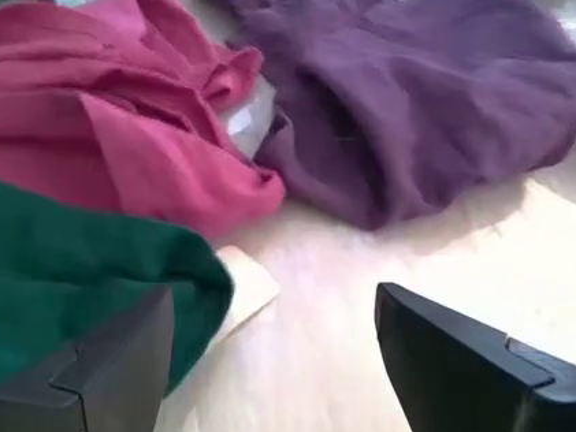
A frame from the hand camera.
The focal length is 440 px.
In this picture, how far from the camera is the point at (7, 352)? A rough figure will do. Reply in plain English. Estimated at 13 cm.
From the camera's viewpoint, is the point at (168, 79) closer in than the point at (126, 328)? no
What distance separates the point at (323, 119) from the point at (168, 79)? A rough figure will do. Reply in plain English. Best guess: 10 cm.
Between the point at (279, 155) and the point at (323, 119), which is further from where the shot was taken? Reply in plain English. The point at (323, 119) sits farther back.
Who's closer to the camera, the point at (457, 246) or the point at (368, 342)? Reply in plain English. the point at (368, 342)
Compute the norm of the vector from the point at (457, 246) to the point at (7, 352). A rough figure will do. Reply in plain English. My estimate is 21 cm.
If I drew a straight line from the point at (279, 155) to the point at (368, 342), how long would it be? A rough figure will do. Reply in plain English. I'd say 10 cm.
